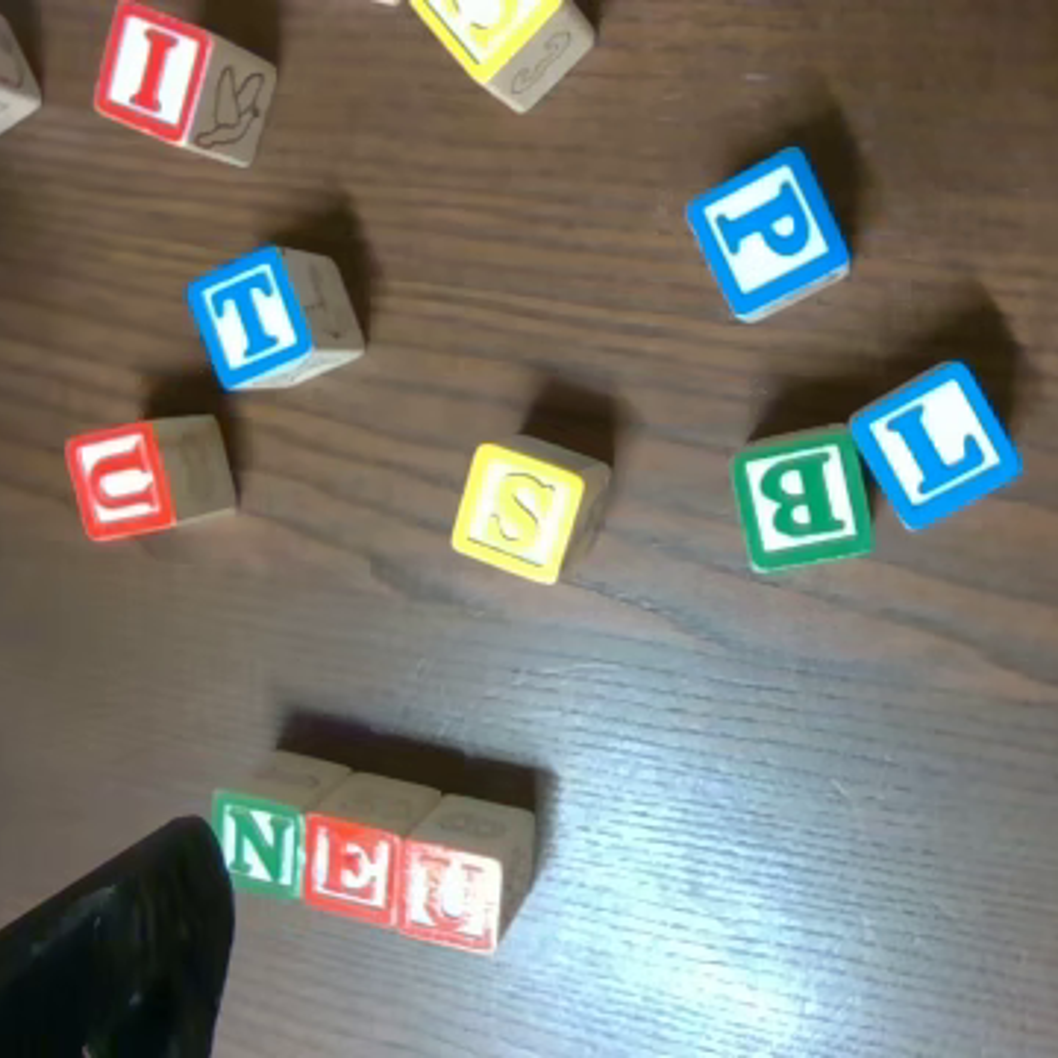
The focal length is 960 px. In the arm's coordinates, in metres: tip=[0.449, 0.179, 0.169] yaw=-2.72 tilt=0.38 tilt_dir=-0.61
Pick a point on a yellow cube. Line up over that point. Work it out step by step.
Yellow cube: pixel (539, 483)
Going straight down, the gripper lands at: (774, 588)
Offset right in the picture ≈ -0.058 m
Offset up in the picture ≈ 0.030 m
Picture right, in the arm's axes = (cos(yaw), sin(yaw)) = (cos(-2.72), sin(-2.72)) = (-0.912, -0.409)
Picture up, in the arm's axes = (-sin(yaw), cos(yaw)) = (0.409, -0.912)
Move = offset right × picture right + offset up × picture up = -0.058 × (-0.912, -0.409) + 0.030 × (0.409, -0.912) = (0.065, -0.004) m
Target = tip + move = (0.449, 0.179) + (0.065, -0.004) = (0.514, 0.175) m
Length of the move = √(0.065² + (-0.004)²) = 0.065 m
Lined up before moving (within 0.02 m)? 0.065 ≥ 0.02, so no
